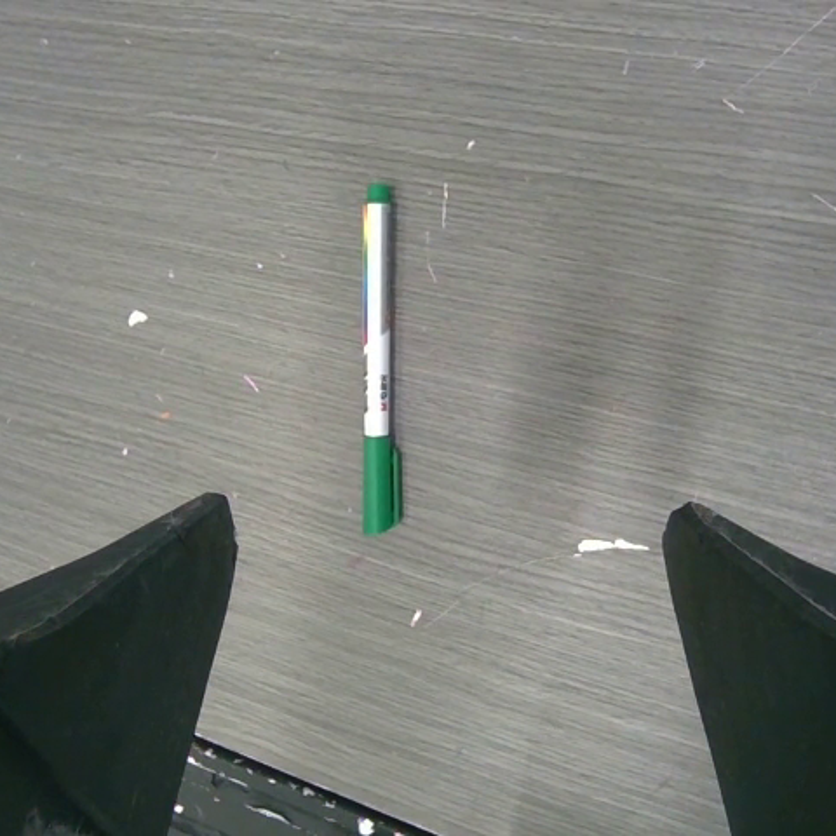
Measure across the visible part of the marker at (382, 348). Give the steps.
True size ≈ 14.0 cm
Endpoints: (382, 185), (382, 532)
Apparent size = 532 − 185 = 347 px
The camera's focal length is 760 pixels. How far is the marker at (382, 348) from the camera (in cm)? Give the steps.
Distance from the camera = focal length × true size / apparent size = 760 × 14.0 / 347 = 30.7 cm
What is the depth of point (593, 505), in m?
0.296
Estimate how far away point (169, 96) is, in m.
0.324
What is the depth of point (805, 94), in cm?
25.7
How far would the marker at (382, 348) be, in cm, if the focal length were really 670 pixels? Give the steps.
Distance from the camera = focal length × true size / apparent size = 670 × 14.0 / 347 = 27.0 cm
